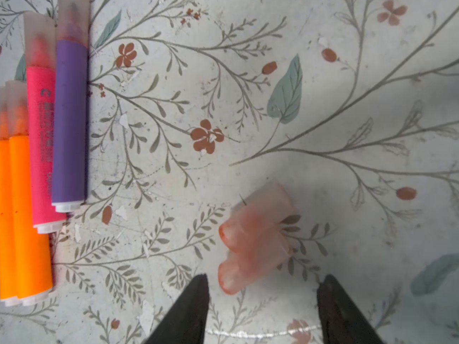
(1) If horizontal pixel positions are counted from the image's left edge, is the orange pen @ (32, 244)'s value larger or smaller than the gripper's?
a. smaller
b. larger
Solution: a
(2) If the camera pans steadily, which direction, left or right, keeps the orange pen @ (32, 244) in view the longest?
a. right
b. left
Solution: b
